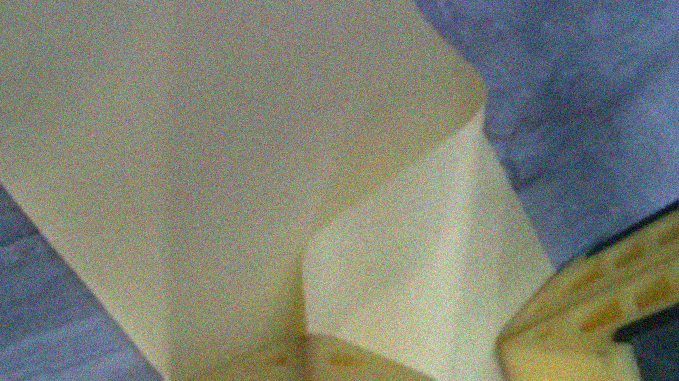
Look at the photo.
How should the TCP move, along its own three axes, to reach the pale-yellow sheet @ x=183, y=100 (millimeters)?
left by 23 / up by 47 / forward by 20
